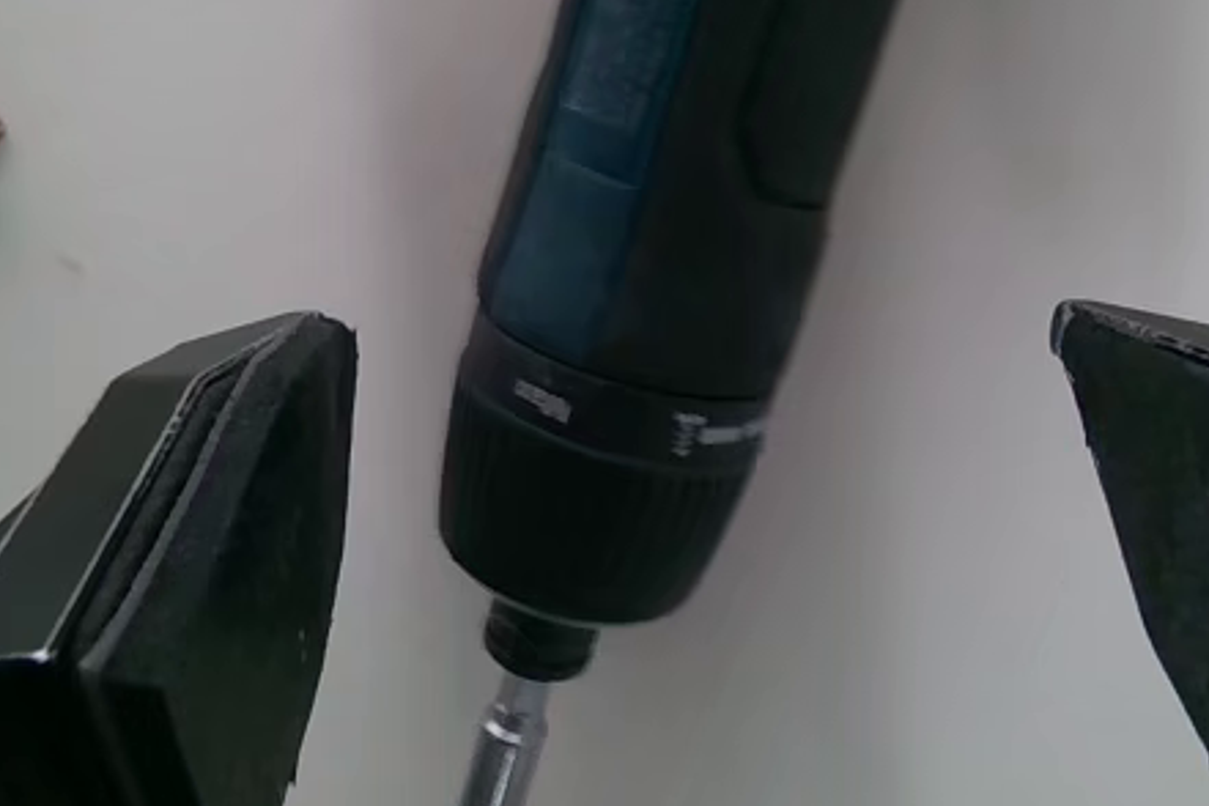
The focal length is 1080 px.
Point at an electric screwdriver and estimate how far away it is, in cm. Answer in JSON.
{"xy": [708, 86], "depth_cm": 11.8}
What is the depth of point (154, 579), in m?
0.062
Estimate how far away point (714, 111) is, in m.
0.119
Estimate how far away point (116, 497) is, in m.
0.064
